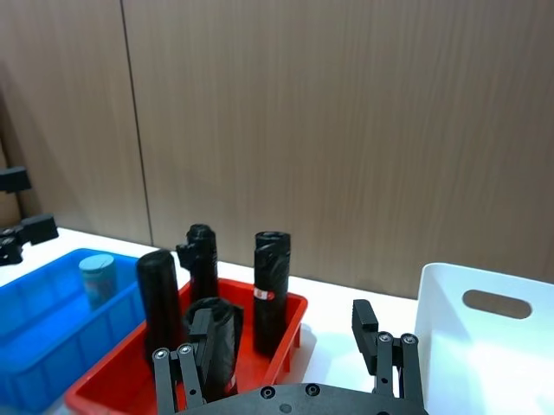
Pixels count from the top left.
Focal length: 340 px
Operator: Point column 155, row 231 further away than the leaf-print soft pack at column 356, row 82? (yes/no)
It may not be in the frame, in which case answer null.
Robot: null
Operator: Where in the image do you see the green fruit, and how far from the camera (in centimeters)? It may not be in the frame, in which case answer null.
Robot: null
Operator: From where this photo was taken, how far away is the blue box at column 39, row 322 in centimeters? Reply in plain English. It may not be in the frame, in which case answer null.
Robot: Seen from the camera, the blue box at column 39, row 322 lies at a depth of 51.3 cm.
